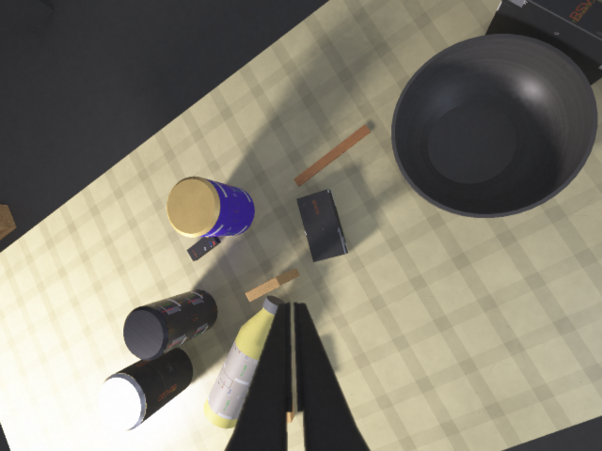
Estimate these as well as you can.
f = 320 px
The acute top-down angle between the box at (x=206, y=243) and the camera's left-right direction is 34°.
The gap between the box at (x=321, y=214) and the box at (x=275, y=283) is 3.2 cm.
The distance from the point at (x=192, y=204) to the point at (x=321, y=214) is 16.4 cm.
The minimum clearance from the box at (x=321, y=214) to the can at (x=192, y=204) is 7.1 cm.
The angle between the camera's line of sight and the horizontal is 74°.
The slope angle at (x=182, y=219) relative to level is 0°.
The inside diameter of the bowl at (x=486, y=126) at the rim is 18.2 cm.
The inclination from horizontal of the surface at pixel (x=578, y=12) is 0°.
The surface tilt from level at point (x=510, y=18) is 90°.
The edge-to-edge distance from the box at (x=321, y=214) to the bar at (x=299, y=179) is 2.0 cm.
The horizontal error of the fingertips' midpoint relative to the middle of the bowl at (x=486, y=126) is 17.7 cm.
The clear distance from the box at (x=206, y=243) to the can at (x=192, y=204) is 0.7 cm.
